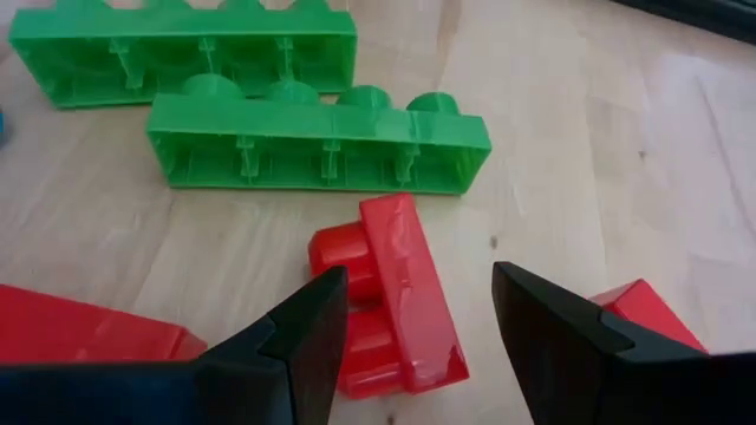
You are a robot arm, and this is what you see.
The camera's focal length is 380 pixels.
Prompt: Is the target, the small red block at column 633, row 301, left or right of where the fingers are?
Response: Right

Prompt: What distance is the green brick at column 277, row 142 from the robot's fingertips? Use cm. A rough figure will do. Spell it out.
Response: Seven centimetres

Prompt: Guess how far the small red block at column 633, row 301 is from the lens. Use cm. A rough figure will do. Spell it out.
Response: Thirteen centimetres

